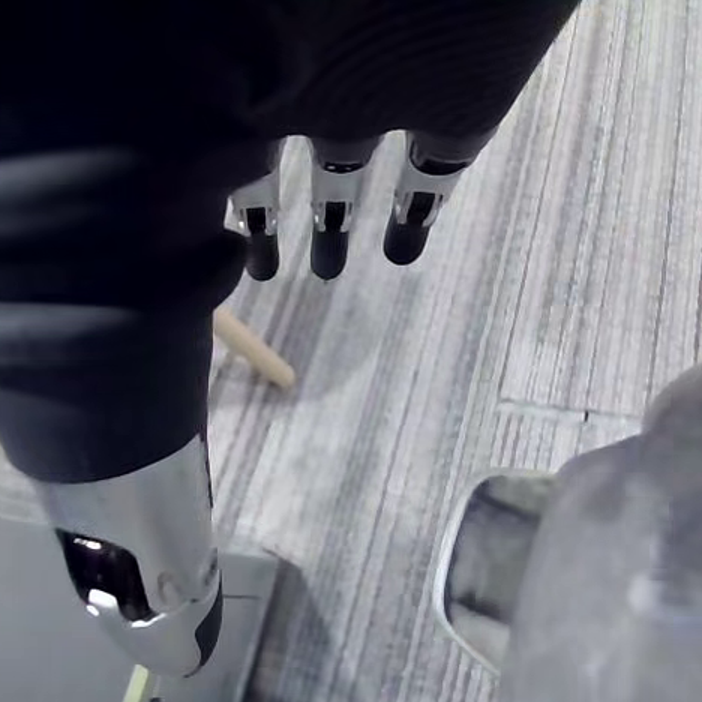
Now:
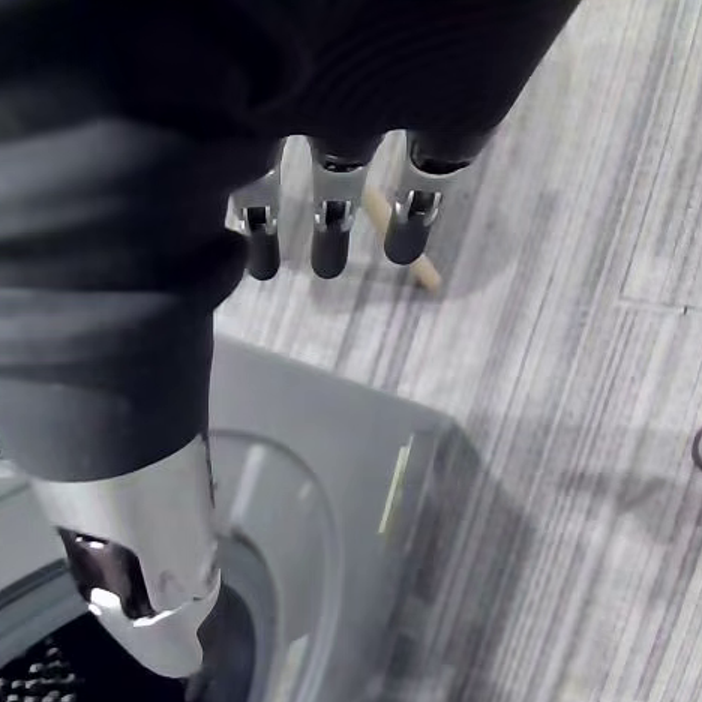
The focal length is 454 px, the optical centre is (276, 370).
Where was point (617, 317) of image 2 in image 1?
[498, 425]
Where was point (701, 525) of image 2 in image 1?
out of view
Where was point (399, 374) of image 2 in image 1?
[242, 501]
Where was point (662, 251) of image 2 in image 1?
[545, 338]
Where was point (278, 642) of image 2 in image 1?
out of view
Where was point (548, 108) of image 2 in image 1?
hidden
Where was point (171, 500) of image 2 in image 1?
on the gripper
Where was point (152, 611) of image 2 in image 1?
on the gripper
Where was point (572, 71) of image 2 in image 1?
hidden
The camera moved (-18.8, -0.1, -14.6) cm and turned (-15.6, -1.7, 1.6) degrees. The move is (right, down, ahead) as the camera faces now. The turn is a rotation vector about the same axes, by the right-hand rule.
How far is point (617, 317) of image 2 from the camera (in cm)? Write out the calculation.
Same point in image 1: (498, 425)
Lens distortion: small
Without the rotation = (498, 425) rotated by (15.6, 1.7, -1.6) degrees = (516, 294)
Disparity in x = 516 - 617 = -101 px
Pixels from centre = 516 - 276 = 240 px
Depth = (focal length · move right - pixels from centre · move ahead) / disparity = (454 · (-18.8) - 240 · (-14.6)) / (-101) = (-8535.2 - (-3504)) / (-101) = -5031.2 / (-101) = 49.8 cm
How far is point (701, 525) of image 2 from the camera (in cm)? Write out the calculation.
Same point in image 1: out of view, so can't triangulate
Depth ≈ 43.1 cm
